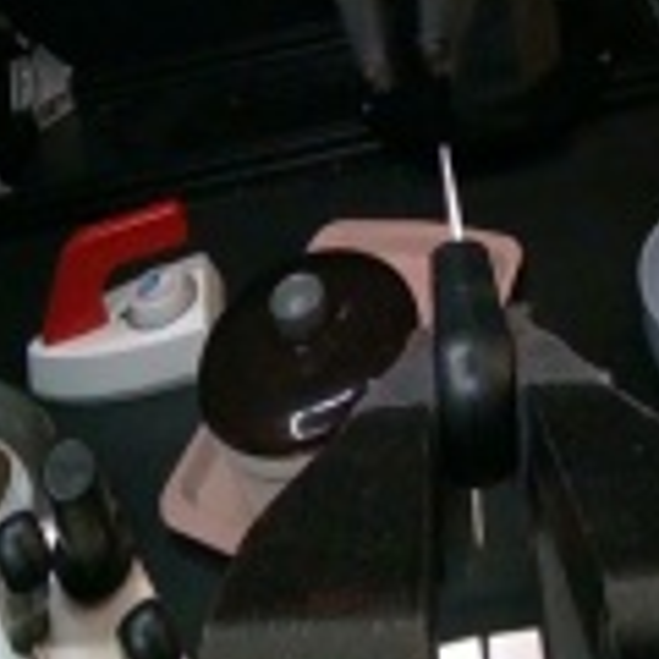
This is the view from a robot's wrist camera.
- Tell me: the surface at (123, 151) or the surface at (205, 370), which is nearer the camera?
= surface at (205, 370)
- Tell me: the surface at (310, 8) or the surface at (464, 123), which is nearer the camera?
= surface at (464, 123)
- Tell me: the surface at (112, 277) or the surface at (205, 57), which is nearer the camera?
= surface at (112, 277)
